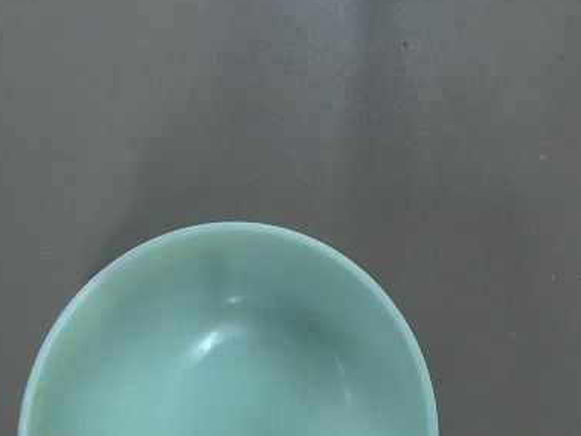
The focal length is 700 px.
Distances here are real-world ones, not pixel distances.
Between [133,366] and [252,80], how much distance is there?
0.423 ft

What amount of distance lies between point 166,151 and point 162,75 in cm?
3.5

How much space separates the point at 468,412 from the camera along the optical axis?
0.28 m

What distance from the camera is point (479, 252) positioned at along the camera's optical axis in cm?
29.3

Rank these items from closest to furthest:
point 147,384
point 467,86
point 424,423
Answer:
point 424,423 → point 147,384 → point 467,86

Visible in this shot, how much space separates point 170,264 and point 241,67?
0.333 feet

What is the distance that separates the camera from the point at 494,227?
29.4cm

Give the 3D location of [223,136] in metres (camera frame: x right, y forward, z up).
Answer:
(-0.029, 0.307, 0.036)

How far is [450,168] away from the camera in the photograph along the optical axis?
0.981 feet

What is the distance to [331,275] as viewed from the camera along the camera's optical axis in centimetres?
24.8

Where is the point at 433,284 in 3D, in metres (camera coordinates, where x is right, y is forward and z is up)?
(0.059, 0.293, -0.027)

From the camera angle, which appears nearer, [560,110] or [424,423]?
[424,423]

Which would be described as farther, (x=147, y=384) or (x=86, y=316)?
(x=147, y=384)

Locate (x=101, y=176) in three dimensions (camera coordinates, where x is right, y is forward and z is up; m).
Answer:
(-0.081, 0.307, 0.018)

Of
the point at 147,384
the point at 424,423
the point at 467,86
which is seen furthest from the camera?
the point at 467,86

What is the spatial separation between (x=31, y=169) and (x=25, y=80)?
4.1 centimetres

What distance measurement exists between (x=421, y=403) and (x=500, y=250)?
87 mm

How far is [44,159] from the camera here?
12.16 inches

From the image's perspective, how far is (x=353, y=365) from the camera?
275 millimetres

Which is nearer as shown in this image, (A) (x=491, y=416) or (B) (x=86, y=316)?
(B) (x=86, y=316)

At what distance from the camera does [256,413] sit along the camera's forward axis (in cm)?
28.6

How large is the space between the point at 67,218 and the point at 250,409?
0.11m

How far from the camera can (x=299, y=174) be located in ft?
0.99
